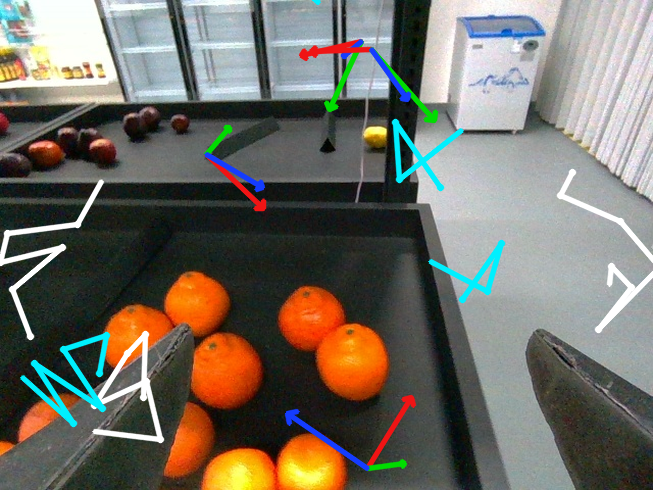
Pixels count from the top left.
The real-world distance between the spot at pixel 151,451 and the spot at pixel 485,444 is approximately 43.1 cm.
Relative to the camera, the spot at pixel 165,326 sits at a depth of 57.7 cm.
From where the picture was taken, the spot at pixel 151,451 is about 8.1 cm away.
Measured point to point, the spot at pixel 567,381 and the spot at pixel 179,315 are 59.8 cm apart.
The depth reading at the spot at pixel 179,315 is 61.1 cm.
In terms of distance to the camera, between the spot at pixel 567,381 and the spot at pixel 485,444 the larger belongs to the spot at pixel 485,444.
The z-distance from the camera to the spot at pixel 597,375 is 8.0 cm.
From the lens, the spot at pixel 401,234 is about 88.3 cm away.
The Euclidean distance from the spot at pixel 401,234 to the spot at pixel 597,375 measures 81.2 cm.
